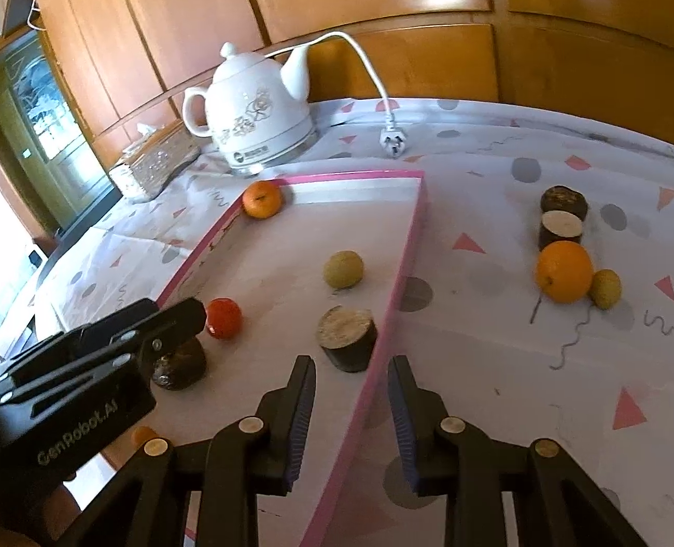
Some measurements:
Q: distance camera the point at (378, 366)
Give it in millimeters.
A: 164 millimeters.
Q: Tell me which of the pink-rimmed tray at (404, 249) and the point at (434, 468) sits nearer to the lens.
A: The point at (434, 468).
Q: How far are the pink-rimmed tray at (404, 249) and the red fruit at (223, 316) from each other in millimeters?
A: 133 millimeters.
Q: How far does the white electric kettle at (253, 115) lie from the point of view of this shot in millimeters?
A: 375 millimeters.
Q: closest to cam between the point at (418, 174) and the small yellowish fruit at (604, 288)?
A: The small yellowish fruit at (604, 288).
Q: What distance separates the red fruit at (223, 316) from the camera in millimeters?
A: 216 millimeters.
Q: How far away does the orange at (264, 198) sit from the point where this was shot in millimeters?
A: 304 millimeters.
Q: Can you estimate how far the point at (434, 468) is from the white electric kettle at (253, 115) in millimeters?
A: 425 millimeters.
